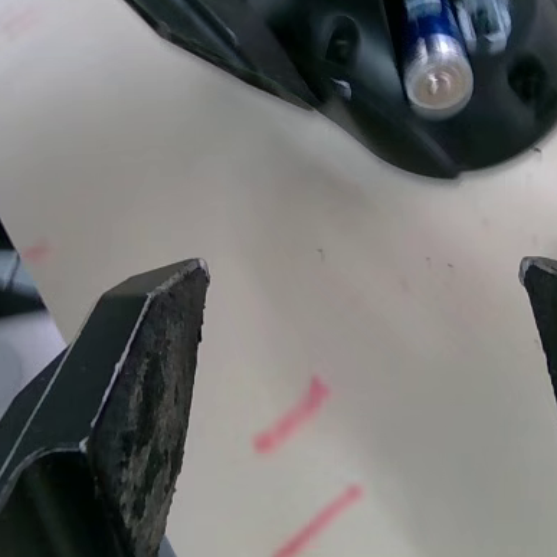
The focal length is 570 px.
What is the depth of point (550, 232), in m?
0.12
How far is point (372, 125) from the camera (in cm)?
13.7
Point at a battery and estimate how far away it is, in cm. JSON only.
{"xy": [435, 72], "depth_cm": 12.2}
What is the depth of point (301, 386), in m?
0.13
